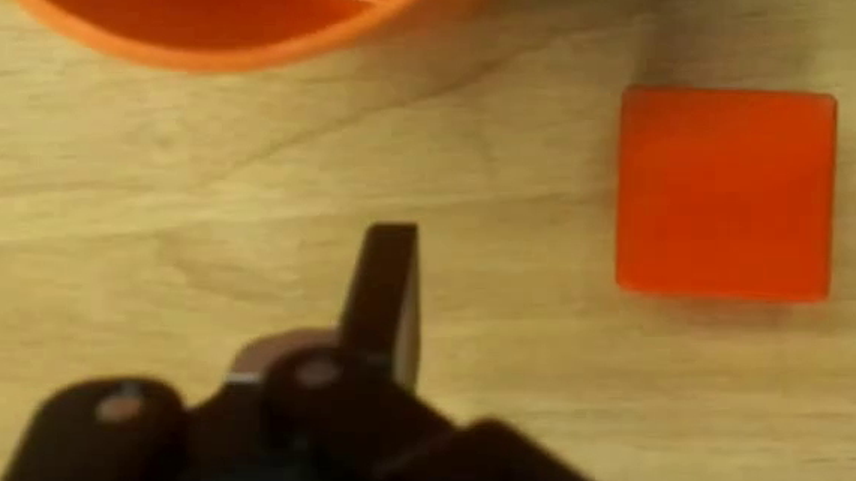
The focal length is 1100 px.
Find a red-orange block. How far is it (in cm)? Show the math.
Location: (729, 152)
Opposite edges: (617, 190), (832, 198)
Span in pixels = √((832 − 617)² + (198 − 190)²) = 215 px
Actual span ≈ 3.3 cm
Distance from the camera = focal length × actual span ÷ span in pixels = 1100 × 3.3 ÷ 215 = 16.9 cm
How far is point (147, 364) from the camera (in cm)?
21.5
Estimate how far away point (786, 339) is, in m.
0.196
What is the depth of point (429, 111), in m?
0.205
